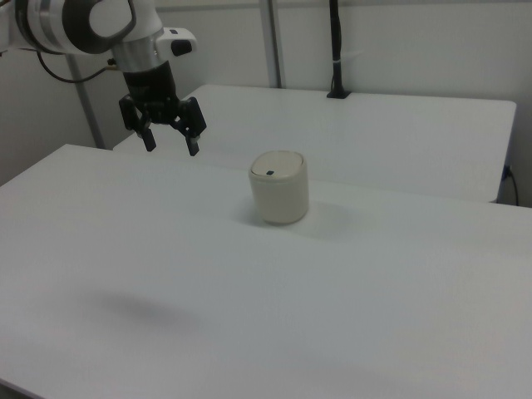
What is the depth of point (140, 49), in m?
0.747
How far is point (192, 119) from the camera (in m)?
0.821
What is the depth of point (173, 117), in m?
0.840
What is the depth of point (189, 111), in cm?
81.4
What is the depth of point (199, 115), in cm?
83.7
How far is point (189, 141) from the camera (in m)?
0.857
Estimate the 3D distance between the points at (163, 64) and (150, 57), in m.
0.050
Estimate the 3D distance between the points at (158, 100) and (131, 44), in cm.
9.8
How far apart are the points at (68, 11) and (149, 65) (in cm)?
15.3
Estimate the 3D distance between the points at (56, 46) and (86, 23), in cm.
6.4
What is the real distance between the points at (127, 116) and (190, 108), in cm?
13.3
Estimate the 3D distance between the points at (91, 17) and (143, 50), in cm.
11.3
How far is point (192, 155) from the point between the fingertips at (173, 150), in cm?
4.9
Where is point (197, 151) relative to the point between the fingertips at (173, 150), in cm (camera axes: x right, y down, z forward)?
4.7, 0.4, -2.9
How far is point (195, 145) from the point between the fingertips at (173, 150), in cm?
6.0
